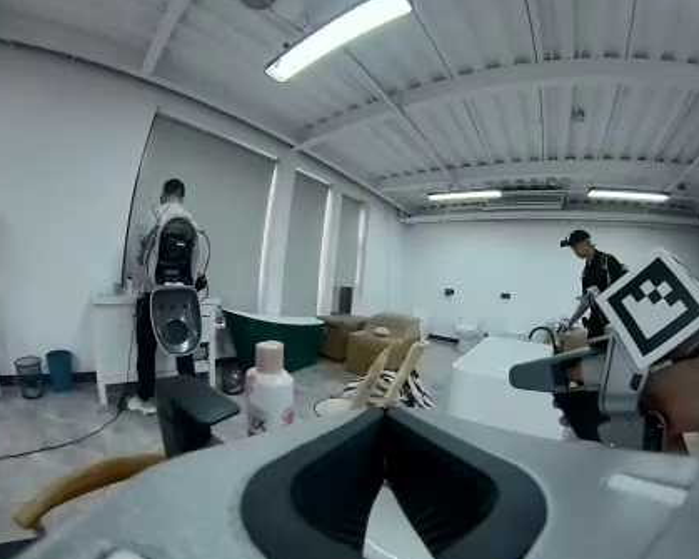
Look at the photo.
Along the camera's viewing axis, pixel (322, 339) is 11ft out.
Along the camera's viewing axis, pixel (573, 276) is 11ft out.
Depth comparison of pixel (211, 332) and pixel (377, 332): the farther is pixel (377, 332).
